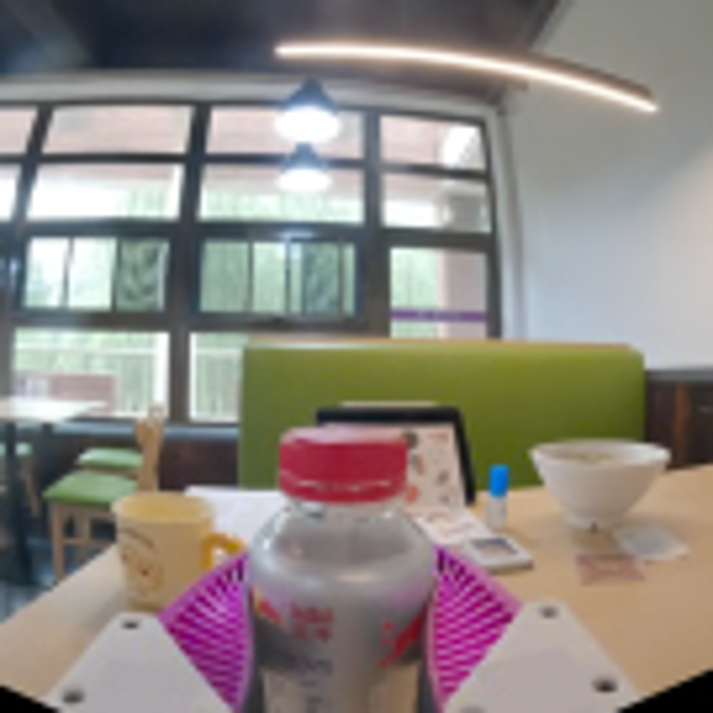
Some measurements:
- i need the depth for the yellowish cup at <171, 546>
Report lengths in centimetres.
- 32 centimetres
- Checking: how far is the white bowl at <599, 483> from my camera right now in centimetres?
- 47 centimetres
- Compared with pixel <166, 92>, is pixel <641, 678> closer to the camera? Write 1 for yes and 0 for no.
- 1
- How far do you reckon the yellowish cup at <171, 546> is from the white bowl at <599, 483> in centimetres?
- 46 centimetres
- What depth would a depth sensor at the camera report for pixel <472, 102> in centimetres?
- 318 centimetres
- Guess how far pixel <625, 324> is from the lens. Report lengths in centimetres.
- 184 centimetres
